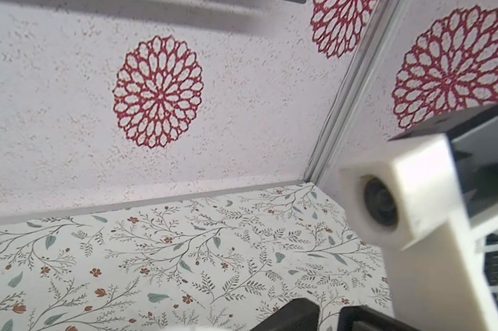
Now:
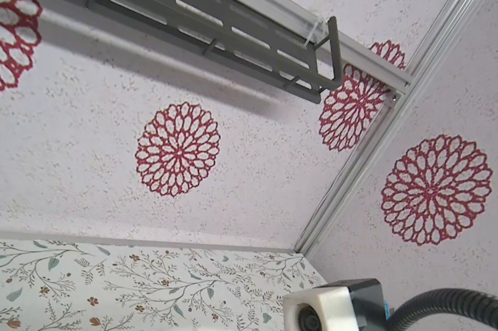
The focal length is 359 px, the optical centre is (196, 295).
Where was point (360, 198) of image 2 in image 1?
[369, 106]
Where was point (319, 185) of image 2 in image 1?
[321, 102]
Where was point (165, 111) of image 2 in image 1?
[136, 52]
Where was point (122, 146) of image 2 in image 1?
[98, 102]
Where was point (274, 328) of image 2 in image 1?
[290, 266]
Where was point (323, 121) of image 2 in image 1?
[316, 24]
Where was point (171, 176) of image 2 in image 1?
[157, 124]
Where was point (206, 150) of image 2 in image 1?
[189, 88]
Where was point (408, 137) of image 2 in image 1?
[417, 21]
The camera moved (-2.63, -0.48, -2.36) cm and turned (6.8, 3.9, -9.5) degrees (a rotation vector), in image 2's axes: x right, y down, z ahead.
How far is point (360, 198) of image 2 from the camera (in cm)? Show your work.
In image 1: (369, 106)
Lens distortion: small, but non-square pixels can throw off triangulation
Depth: about 88.4 cm
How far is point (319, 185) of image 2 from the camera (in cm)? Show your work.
In image 1: (321, 102)
Lens distortion: small, but non-square pixels can throw off triangulation
Depth: about 89.4 cm
